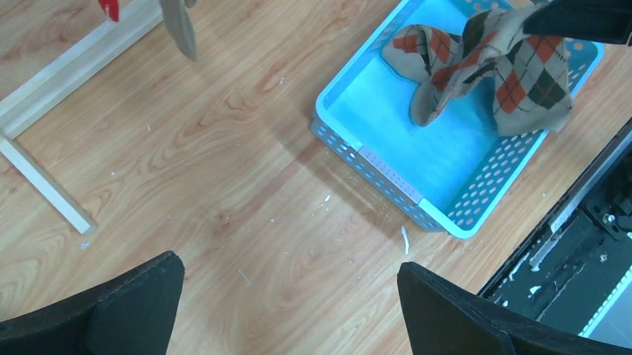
- If the centre marker had to be moved to sit on the blue basket at 445,179, should the marker go left or right?
- Right.
- Were the argyle sock at 442,59 exchanged with an item placed at the very middle of the picture, in which direction, left or right, would the argyle sock at 442,59 be carried?
- Left.
